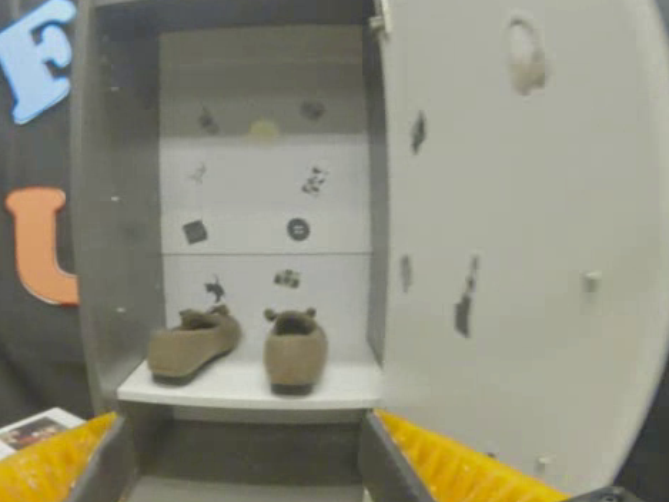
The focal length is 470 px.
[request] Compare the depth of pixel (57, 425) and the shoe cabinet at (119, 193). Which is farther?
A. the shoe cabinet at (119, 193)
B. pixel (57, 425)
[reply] B.
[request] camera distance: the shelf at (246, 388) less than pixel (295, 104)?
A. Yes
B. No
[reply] A.
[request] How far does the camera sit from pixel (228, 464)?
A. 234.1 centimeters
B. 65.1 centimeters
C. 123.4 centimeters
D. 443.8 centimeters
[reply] B.
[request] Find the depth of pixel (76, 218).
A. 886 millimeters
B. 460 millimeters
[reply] B.
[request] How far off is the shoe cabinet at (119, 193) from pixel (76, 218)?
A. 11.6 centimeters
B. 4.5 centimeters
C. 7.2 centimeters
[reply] A.
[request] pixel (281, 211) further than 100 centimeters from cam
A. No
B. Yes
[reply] A.
